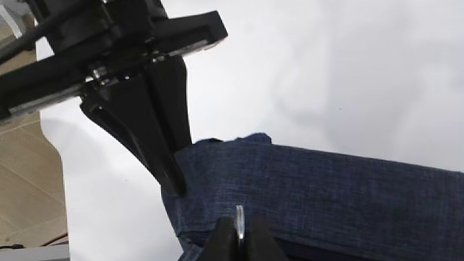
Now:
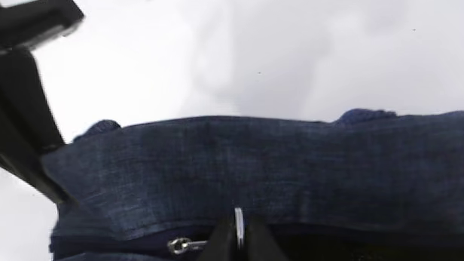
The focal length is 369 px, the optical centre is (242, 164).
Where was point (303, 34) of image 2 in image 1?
[390, 83]
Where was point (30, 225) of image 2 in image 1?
[123, 207]
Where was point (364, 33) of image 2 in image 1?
[445, 92]
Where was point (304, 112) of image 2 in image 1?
[383, 151]
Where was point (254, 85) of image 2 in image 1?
[339, 120]
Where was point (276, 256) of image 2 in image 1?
on the gripper
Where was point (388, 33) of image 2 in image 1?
out of view
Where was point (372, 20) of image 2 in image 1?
[454, 82]
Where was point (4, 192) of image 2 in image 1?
[103, 174]
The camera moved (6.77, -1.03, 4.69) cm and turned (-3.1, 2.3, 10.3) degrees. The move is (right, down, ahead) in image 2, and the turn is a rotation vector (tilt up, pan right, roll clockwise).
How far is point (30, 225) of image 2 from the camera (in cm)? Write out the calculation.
Same point in image 1: (123, 207)
Lens distortion: small
Corrected for the turn = (123, 207) rotated by (3.1, -2.3, -10.3) degrees = (115, 209)
Disparity in x = 115 − 30 = 85 px
Pixels from centre = 115 − 242 = -127 px
Depth = (focal length × move right − pixels from centre × move ahead) ÷ disparity = (369 × 6.77 − (-127) × 4.69) ÷ 85 = (2498.13 − (-595.63)) ÷ 85 = 3093.76 ÷ 85 = 36.4 cm
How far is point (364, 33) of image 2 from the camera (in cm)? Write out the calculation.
Same point in image 1: (445, 92)
Lens distortion: small
Corrected for the turn = (445, 92) rotated by (3.1, -2.3, -10.3) degrees = (411, 39)
Disparity in x = 411 − 364 = 47 px
Pixels from centre = 411 − 242 = 169 px
Depth = (focal length × move right − pixels from centre × move ahead) ÷ disparity = (369 × 6.77 − 169 × 4.69) ÷ 47 = (2498.13 − 792.61) ÷ 47 = 1705.52 ÷ 47 = 36.3 cm
